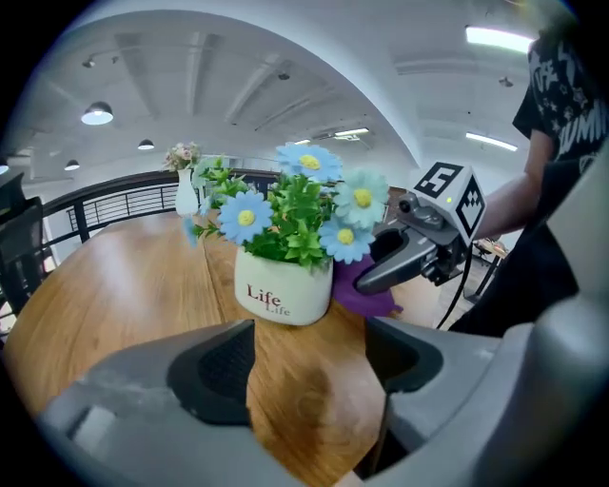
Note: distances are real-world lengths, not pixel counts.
range point <411, 201> to point <345, 296>: 14.9 centimetres
viewer distance to point <278, 362>: 11.3 centimetres
point <267, 355> depth: 11.9 centimetres
more remote of point <411, 201> and point <437, 227>: point <411, 201>
